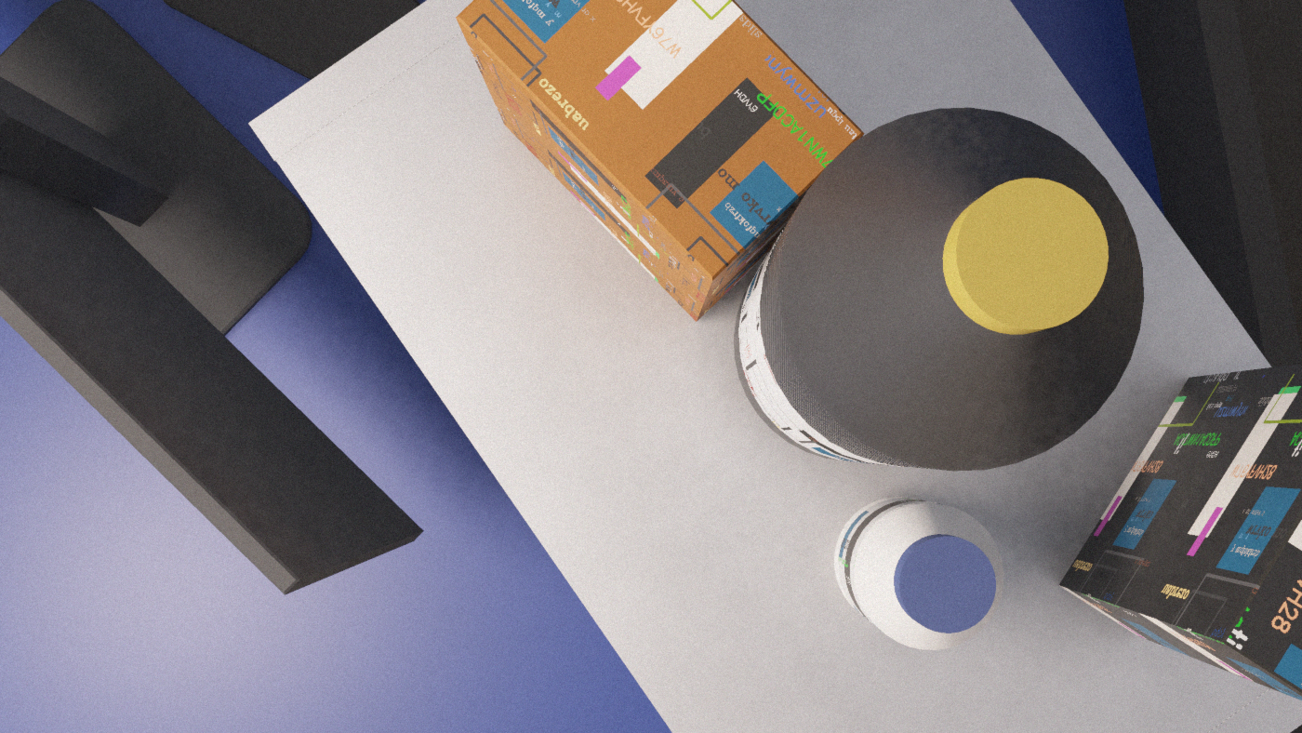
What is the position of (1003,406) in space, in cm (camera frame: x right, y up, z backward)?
(7.9, -0.9, -39.8)

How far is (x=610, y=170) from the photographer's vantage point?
0.49 m

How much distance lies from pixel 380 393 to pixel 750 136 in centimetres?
63.2

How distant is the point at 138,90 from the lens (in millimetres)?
1087

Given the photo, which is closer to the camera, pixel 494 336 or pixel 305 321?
pixel 494 336

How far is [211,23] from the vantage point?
1091 millimetres

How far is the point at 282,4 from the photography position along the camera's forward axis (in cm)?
109.1

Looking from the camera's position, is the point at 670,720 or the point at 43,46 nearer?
the point at 670,720

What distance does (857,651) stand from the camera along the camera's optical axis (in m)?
0.65

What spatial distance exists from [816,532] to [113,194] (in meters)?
0.53

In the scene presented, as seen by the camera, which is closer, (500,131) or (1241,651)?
(1241,651)

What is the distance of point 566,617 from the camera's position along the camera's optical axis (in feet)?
3.55

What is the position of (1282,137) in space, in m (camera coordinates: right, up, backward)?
(0.648, 0.235, -1.818)

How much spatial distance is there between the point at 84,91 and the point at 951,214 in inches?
32.87

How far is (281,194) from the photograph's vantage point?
1.08 metres

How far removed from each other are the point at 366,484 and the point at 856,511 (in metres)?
0.39

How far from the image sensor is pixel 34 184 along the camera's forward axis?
0.90 metres
